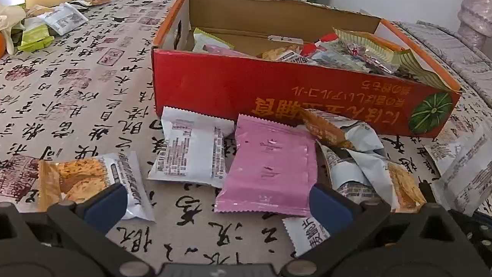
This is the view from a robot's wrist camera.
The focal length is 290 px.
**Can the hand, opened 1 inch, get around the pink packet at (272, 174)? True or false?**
false

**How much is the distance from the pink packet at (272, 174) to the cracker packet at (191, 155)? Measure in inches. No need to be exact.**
approximately 2 inches

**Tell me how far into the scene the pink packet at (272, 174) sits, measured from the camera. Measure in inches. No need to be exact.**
approximately 7 inches

